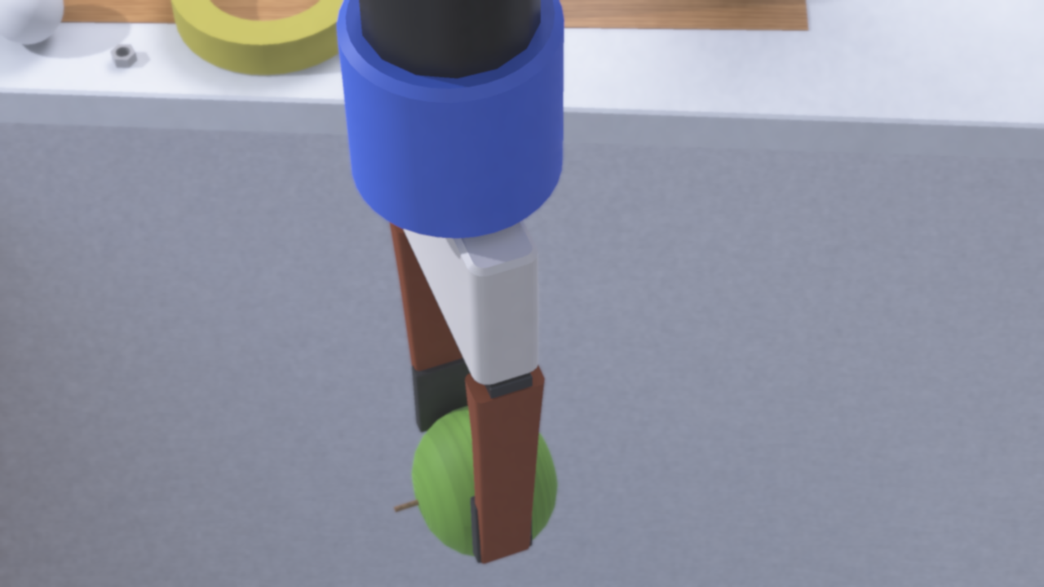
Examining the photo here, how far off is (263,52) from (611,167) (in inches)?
50.13

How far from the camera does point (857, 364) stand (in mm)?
2229

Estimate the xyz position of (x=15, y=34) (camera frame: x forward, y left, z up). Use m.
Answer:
(1.178, 0.287, 0.147)

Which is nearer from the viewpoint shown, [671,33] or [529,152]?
[529,152]

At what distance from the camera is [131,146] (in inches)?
96.37

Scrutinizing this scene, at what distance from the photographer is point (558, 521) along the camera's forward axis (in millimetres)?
2105

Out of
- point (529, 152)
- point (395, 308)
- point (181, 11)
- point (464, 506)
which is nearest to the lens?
point (529, 152)

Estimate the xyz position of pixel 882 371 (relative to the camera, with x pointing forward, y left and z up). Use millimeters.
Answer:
(2223, -385, -83)

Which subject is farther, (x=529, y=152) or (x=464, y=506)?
(x=464, y=506)

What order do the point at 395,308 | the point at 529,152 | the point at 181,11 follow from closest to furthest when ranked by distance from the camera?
1. the point at 529,152
2. the point at 181,11
3. the point at 395,308

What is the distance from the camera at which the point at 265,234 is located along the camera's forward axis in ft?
7.73

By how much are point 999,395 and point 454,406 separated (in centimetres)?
144.0

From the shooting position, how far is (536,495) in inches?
32.82

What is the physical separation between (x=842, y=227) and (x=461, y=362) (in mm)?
1561

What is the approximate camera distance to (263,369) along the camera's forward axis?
7.328ft

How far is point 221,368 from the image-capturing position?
2.23m

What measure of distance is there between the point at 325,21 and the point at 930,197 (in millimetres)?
1338

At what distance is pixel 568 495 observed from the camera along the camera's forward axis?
2126 mm

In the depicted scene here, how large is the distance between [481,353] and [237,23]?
51.8 cm

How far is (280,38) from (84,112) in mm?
123

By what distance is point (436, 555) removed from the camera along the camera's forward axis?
2081mm

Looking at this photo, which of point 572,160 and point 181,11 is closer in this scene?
point 181,11

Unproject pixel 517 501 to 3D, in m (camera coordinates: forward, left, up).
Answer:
(0.796, 0.002, -0.080)
